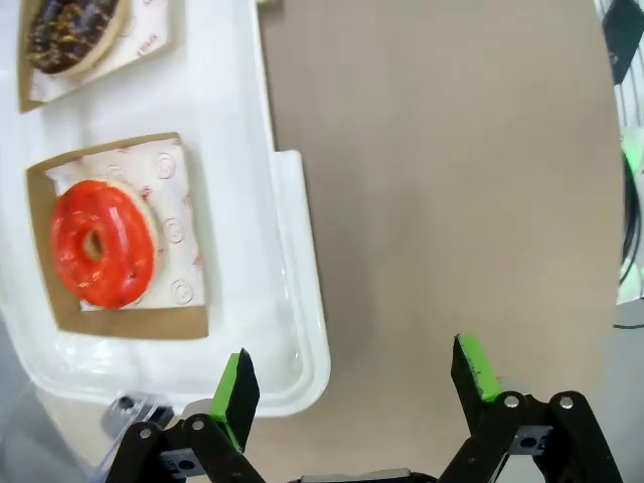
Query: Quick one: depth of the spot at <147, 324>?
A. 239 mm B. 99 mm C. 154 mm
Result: A. 239 mm
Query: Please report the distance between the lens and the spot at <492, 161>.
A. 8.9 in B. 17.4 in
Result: A. 8.9 in
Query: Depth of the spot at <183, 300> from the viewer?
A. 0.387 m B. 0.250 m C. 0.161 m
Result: B. 0.250 m
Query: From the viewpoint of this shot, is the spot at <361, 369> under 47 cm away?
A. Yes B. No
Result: A. Yes
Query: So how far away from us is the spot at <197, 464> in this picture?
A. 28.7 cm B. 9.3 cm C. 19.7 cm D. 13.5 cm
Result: B. 9.3 cm
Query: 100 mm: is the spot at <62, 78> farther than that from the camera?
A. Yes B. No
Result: A. Yes
